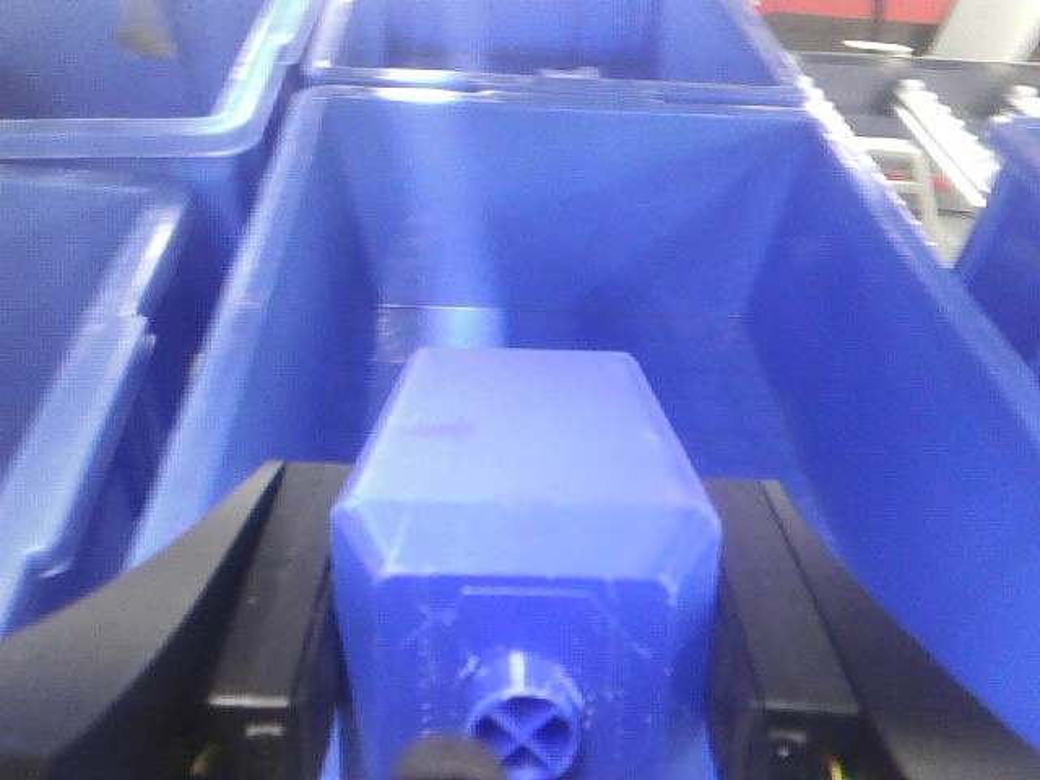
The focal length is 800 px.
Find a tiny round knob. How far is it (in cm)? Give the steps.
Location: (524, 725)
Endpoints: (470, 712), (581, 720)
Size in the image = √((581 - 470)² + (720 - 712)²) = 111 px
Real size ≈ 1.1 cm
Depth = focal length × real size / size in the image = 800 × 1.1 / 111 = 7.9 cm
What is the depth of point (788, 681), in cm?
7.6
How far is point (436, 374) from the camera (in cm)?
12.8
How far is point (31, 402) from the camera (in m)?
0.487
